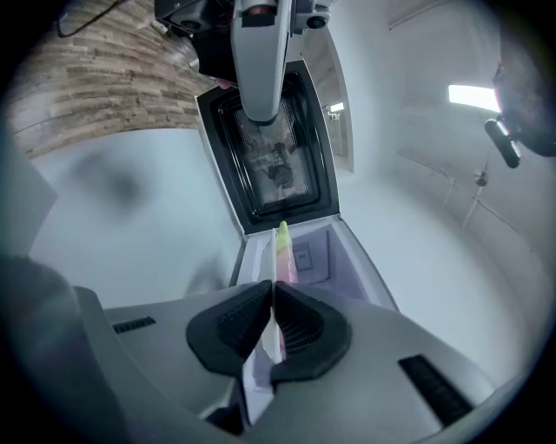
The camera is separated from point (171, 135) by 0.5 ft.
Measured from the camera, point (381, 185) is 6.6 ft away.
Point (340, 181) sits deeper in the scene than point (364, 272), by 7.1 ft.
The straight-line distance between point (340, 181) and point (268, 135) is 8.2 ft.
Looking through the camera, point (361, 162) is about 7.0 ft away.
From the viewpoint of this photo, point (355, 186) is 7.3 ft away.
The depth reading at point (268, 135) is 0.8 ft.
